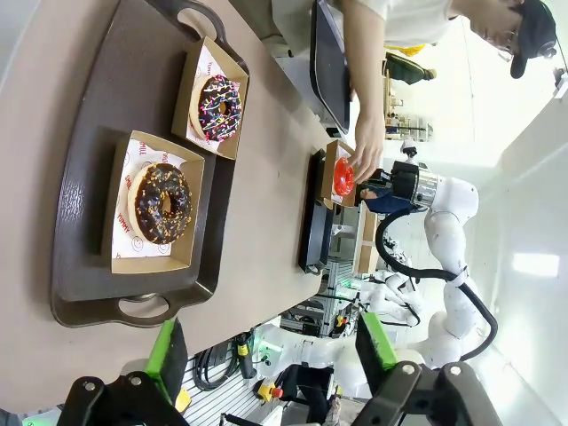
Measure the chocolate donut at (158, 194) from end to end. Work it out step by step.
True size ≈ 9.0 cm
Endpoints: (159, 163), (159, 243)
Size in pixels = 243 - 163 = 80 px
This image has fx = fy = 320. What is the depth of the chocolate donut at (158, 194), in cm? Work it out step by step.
Depth = focal length · true size / size in pixels = 320 · 9.0 / 80 = 36.0 cm
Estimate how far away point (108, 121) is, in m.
0.30
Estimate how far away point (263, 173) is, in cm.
68.4
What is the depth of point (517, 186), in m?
2.95
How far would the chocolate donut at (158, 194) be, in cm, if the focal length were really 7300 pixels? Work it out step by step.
Depth = focal length · true size / size in pixels = 7300 · 9.0 / 80 = 821.2 cm
